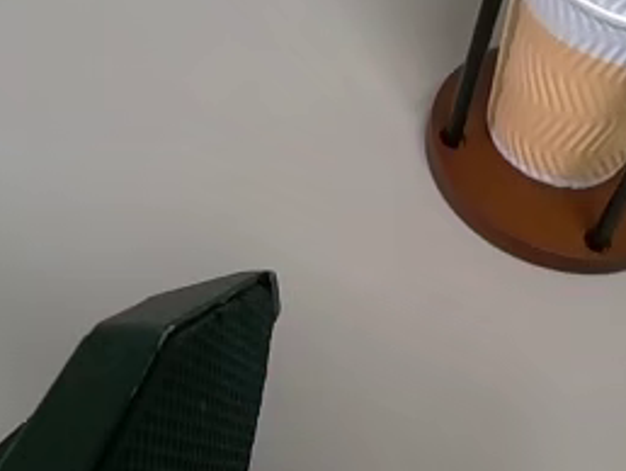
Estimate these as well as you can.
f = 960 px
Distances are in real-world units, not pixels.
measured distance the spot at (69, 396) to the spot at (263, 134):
276 millimeters.
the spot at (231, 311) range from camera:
92 millimeters.
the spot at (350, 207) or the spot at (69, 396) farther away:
The spot at (350, 207).
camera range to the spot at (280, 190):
333 millimeters.
